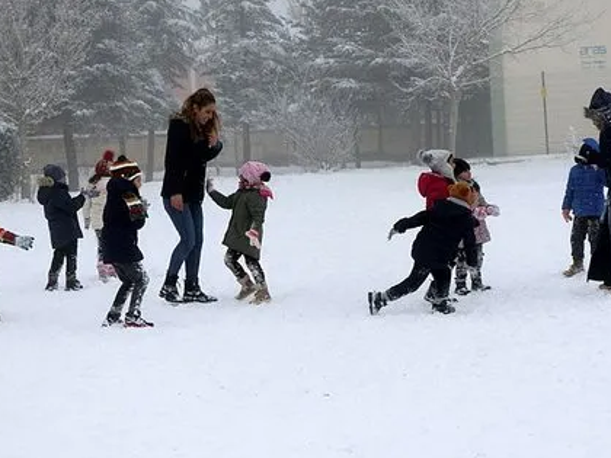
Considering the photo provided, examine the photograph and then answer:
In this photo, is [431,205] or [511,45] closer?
[431,205]

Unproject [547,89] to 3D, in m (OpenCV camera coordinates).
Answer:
(8.38, -4.83, 33.91)

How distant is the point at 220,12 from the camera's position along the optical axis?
44181 millimetres

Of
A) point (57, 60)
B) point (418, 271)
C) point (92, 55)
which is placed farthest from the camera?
point (92, 55)

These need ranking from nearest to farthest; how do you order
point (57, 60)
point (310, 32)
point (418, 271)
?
point (418, 271)
point (57, 60)
point (310, 32)

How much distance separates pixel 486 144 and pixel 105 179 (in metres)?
29.8

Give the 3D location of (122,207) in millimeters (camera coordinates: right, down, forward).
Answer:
(-1555, -186, 8229)

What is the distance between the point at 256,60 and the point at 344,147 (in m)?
8.67

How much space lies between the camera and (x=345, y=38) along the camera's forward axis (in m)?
37.9

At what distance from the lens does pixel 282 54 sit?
138 ft

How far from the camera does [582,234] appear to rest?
10063 millimetres

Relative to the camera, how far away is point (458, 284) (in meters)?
9.28

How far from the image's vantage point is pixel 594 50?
33735 mm

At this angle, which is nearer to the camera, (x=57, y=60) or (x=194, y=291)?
(x=194, y=291)

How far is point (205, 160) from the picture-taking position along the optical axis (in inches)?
363

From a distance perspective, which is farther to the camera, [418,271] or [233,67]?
[233,67]

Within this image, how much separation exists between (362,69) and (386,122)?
308 inches

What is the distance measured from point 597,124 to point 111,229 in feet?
14.2

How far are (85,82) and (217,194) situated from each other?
2503cm

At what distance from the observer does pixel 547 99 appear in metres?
33.9

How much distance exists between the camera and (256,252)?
9.33 metres

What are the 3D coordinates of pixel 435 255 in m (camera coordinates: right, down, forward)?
(1.10, 0.22, 8.23)

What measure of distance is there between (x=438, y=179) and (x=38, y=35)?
856 inches
